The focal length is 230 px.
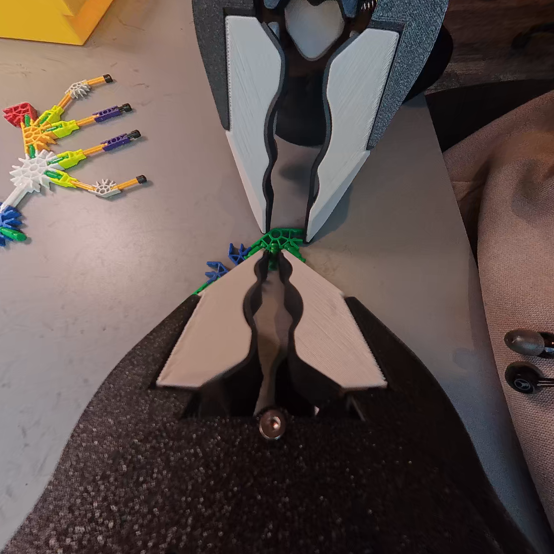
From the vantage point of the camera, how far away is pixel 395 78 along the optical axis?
0.318ft

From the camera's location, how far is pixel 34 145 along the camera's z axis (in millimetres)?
193

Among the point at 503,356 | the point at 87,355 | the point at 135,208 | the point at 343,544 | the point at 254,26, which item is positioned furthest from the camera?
the point at 135,208

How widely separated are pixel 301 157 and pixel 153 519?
20.7 centimetres

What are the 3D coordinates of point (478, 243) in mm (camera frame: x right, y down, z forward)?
(132, -22, 152)

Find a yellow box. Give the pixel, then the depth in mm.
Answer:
(54, 21), 221 mm

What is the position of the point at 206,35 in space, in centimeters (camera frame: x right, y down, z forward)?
(-3.0, -10.4, 10.0)

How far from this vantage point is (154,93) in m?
0.216

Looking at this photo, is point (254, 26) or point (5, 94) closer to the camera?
point (254, 26)

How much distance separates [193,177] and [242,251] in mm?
81

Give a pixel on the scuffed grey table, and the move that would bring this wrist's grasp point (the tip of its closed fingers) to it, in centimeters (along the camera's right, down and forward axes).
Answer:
(120, 299), offset (-10.6, 3.0, 0.4)

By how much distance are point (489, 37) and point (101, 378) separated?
82.15 inches

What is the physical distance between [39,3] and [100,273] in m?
0.262

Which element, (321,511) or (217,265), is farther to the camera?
(217,265)

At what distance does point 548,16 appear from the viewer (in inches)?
48.79

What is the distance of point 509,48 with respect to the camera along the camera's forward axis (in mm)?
1183

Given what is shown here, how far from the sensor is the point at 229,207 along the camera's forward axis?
17.6cm

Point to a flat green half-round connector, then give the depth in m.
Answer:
(277, 239), 0.159 m

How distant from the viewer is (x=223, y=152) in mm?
193

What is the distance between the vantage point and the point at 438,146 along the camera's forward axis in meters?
0.186
